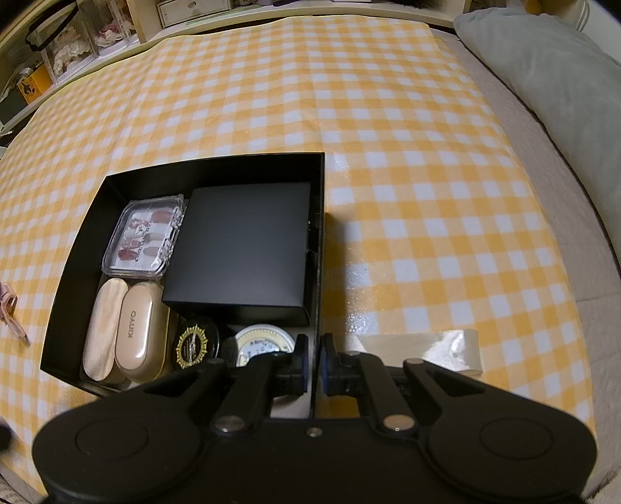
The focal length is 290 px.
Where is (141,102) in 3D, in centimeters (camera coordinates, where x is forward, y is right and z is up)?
(32.0, -26.1, 24.8)

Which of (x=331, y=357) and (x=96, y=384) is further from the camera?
(x=96, y=384)

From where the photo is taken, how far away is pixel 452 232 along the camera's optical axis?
23.2 cm

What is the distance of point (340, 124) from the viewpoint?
0.29 meters

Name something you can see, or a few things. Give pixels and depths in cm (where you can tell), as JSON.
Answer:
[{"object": "gold Kinyo case", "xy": [141, 329], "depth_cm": 16.5}, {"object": "gold emblem", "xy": [191, 344], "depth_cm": 17.2}, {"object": "open black box", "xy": [321, 186]}, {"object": "grey pillow", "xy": [543, 77]}, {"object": "pink clip", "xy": [9, 306]}, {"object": "smaller black box", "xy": [244, 244], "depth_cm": 18.5}]

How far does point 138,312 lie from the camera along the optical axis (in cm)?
17.1

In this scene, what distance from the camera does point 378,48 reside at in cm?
35.6

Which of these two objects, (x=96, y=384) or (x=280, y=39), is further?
(x=280, y=39)

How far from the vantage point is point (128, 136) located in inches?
11.80

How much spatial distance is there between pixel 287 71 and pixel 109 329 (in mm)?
370

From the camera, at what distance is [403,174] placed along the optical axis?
0.26m

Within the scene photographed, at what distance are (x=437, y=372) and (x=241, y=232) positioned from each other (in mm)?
151

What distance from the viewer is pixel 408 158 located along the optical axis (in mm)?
264

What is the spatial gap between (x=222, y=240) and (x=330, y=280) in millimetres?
84

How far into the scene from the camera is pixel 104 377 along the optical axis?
0.16m

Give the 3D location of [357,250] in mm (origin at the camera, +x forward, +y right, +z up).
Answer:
(226, 33, 14)

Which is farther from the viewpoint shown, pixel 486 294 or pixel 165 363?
pixel 486 294

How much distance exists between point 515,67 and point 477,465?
20.53 inches
